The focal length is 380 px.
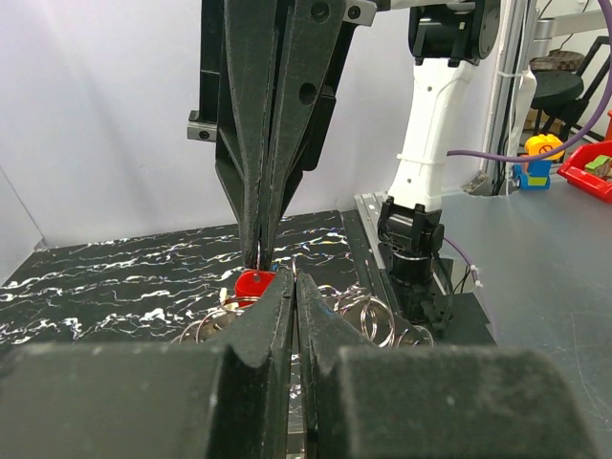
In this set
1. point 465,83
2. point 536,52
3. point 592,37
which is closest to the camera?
point 465,83

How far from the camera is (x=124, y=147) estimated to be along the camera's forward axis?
2.506 ft

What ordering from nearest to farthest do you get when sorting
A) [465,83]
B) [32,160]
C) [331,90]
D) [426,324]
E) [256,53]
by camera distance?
[256,53]
[331,90]
[465,83]
[426,324]
[32,160]

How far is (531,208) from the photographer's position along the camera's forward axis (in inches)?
29.46

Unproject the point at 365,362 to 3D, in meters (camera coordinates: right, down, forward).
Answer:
(0.007, 0.013, 0.038)

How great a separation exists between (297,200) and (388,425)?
81.1 cm

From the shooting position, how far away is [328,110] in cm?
20.1

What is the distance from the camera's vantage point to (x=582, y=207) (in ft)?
2.394

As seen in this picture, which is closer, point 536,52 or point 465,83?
point 465,83

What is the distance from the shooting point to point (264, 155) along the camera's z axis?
0.166 m

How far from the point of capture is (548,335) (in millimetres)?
500

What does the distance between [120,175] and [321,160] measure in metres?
0.433

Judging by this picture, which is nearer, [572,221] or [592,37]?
[572,221]

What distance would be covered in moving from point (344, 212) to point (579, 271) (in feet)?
1.449

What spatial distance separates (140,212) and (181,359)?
0.889 m

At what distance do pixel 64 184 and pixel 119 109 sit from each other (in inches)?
8.95

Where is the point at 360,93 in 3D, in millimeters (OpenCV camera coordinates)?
(122, -274, 734)

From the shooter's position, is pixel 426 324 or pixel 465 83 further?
pixel 426 324

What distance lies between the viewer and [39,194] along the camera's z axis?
82.4 cm

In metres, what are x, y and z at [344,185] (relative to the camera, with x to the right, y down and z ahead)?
(0.103, -0.105, 0.849)

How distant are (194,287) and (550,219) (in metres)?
0.681

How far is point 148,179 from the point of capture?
2.640ft

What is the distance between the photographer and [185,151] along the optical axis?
0.774 m
